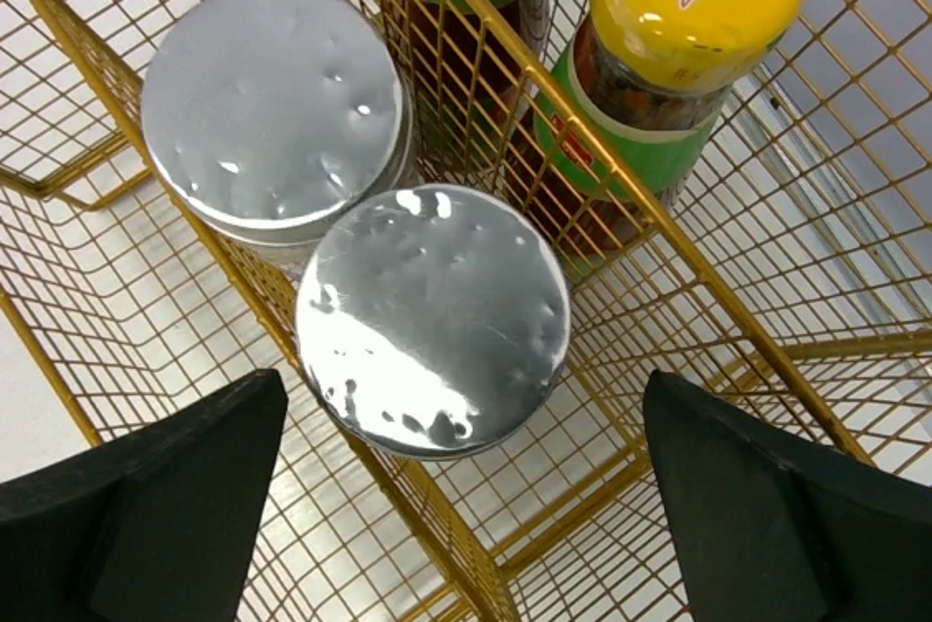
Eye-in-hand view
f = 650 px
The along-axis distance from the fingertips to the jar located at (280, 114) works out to 3.7 cm.
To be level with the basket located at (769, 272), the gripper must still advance 13.9 cm.
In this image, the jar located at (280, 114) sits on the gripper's left.
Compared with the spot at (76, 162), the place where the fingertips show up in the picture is lower.
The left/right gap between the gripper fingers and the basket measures 15.3 cm right.
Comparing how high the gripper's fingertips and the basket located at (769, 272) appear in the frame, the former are lower.
